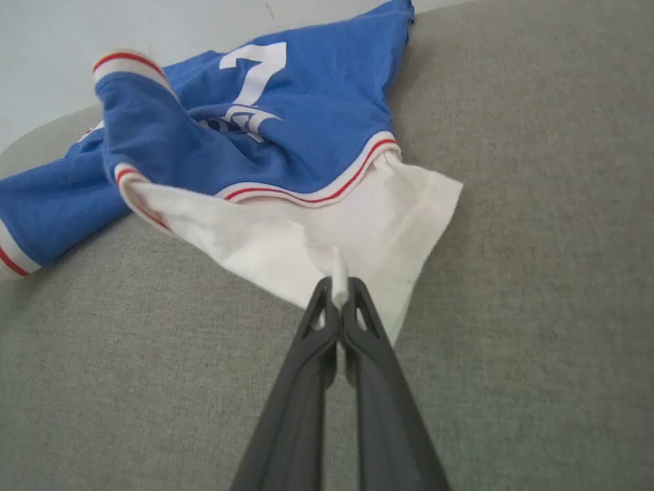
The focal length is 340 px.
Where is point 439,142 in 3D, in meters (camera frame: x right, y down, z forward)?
(0.069, -0.062, 0.201)

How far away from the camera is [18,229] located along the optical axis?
9.67 inches

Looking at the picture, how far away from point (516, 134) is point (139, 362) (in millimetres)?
256

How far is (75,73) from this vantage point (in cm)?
61.4

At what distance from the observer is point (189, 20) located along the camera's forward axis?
19.22 inches

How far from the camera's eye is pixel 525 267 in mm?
149

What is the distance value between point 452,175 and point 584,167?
6.5 cm

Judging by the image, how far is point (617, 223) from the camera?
5.69 inches

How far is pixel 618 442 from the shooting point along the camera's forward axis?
11.3cm

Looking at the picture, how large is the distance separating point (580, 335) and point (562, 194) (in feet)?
0.228

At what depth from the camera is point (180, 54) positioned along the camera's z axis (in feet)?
1.781

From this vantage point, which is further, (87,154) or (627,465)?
(87,154)

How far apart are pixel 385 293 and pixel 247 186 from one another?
0.332ft

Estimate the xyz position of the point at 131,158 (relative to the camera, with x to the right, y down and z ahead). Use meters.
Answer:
(-0.092, -0.041, 0.160)

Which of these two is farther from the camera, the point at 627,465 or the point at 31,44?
the point at 31,44

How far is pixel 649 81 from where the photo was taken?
6.98 inches

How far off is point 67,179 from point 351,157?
224 millimetres

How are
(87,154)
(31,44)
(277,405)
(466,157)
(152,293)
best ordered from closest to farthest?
(277,405) < (466,157) < (152,293) < (87,154) < (31,44)

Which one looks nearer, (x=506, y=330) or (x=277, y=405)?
(x=277, y=405)

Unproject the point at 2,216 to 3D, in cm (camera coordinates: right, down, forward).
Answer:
(-23.4, -2.1, 24.3)

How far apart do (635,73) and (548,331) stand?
0.173 m

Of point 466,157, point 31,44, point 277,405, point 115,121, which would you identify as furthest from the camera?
point 31,44

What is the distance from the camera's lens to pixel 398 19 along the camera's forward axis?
22.9 centimetres
